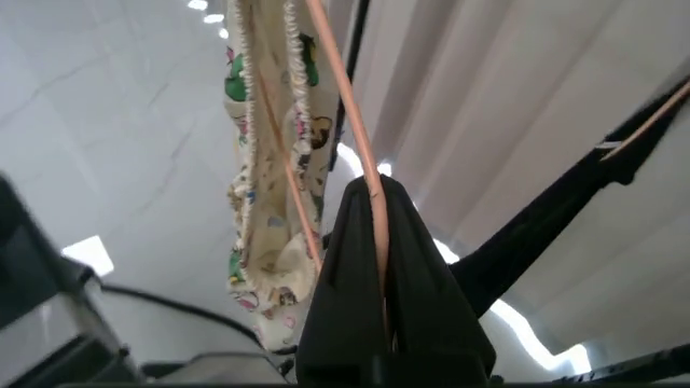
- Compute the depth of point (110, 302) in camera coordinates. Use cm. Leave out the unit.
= 110
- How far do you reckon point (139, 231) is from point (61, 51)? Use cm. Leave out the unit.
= 119
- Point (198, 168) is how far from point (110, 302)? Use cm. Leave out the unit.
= 59
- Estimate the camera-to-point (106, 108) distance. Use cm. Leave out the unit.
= 156
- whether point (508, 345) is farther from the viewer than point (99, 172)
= no
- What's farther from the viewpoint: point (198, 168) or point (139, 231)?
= point (198, 168)
